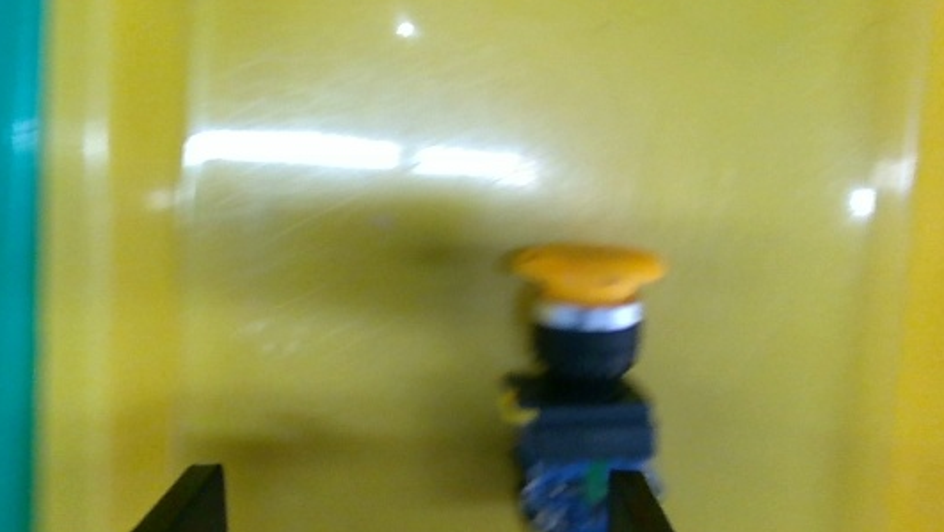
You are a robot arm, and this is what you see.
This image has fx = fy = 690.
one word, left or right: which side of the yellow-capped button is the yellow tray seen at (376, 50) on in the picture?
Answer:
Left
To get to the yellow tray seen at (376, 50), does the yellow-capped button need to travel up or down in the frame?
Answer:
Up
